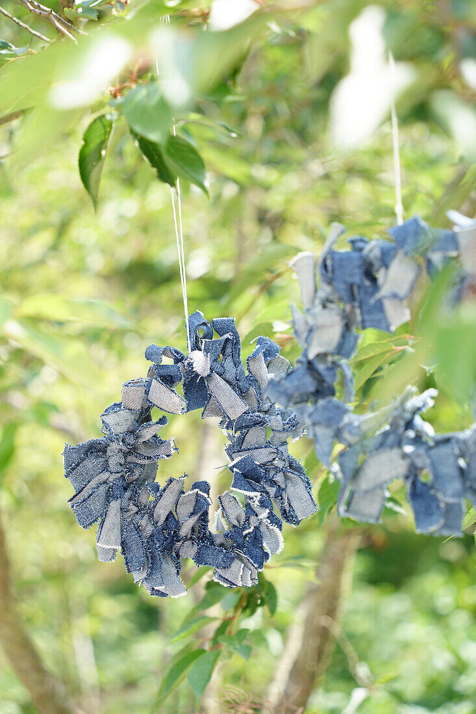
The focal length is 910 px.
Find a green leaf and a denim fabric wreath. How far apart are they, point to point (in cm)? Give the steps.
Green leaf: pixel (73, 311), depth ≈ 72.9 cm
Denim fabric wreath: pixel (173, 506), depth ≈ 72.4 cm
Difference in the image plane ≈ 17.6 cm
Depth difference = 72.9 - 72.4 = 0.5 cm
Total distance = √(difference in the image plane² + depth difference²) = √(17.6² + 0.5²) = 17.6 cm
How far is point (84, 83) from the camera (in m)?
0.483
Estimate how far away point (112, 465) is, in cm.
69.6
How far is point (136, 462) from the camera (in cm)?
70.6
